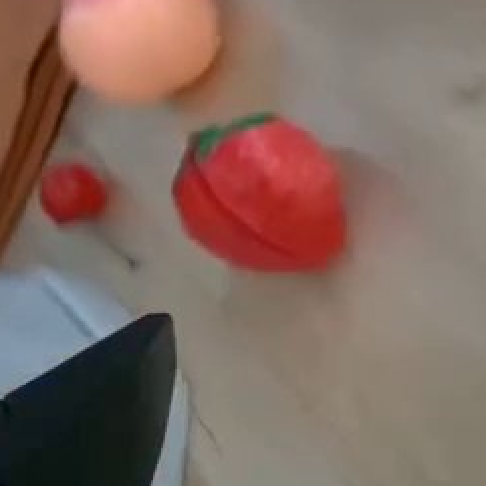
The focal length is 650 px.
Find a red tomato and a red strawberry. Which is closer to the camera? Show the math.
Red tomato: pixel (74, 187), depth ≈ 24.5 cm
Red strawberry: pixel (258, 201), depth ≈ 16.5 cm
Depths: 16.5 < 24.5
Answer: red strawberry
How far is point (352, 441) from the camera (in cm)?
17.9
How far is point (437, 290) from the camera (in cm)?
17.2
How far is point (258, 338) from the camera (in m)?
0.203
